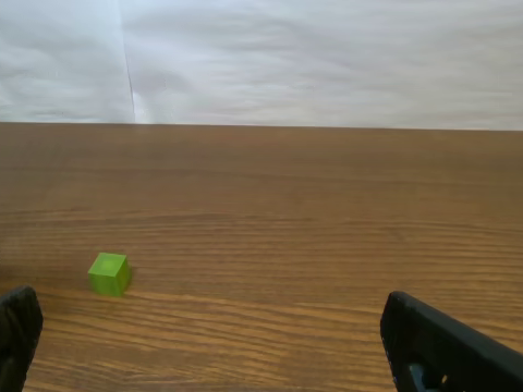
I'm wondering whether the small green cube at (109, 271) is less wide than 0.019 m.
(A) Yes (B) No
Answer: B
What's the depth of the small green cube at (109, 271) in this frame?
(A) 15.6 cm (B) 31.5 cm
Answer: B
